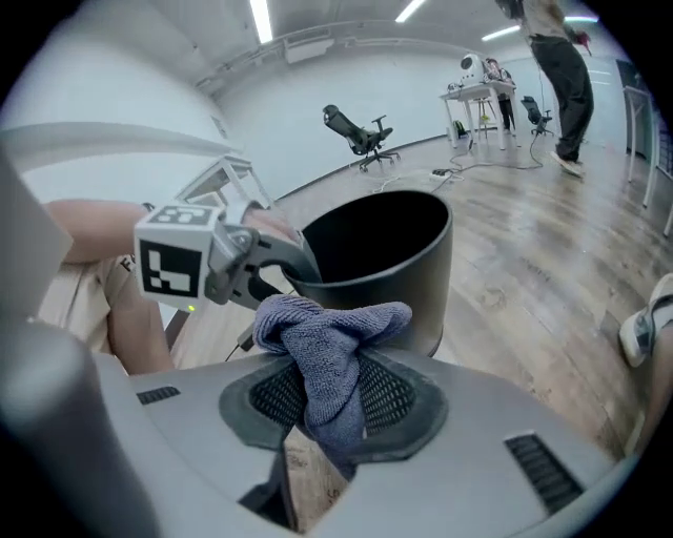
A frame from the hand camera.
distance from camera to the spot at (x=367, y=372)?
Approximately 7.9 cm.
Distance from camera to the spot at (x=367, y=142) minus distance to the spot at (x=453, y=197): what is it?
It's 113.6 cm deeper.
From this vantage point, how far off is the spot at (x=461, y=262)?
I'd estimate 36.8 cm.
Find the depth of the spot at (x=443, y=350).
Estimated at 24.4 cm.
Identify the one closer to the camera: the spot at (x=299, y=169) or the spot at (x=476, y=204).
The spot at (x=476, y=204), by the look of it.
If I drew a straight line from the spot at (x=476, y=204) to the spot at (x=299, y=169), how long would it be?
It's about 335.0 cm.
